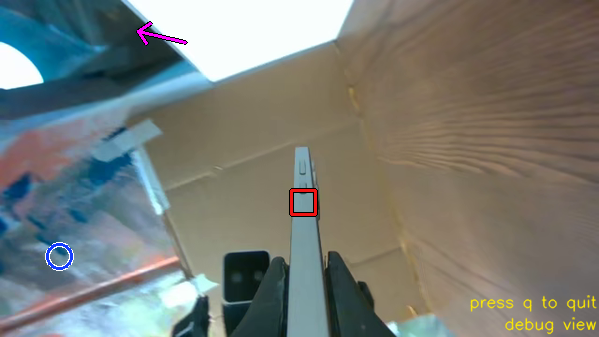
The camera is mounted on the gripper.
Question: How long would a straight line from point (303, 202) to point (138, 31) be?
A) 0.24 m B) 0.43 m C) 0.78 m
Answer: C

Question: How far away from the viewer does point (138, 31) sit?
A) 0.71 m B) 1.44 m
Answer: A

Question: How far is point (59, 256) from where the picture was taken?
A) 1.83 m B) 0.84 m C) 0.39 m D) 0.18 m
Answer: B

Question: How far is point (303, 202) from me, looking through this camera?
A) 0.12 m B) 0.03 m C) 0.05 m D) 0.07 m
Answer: A

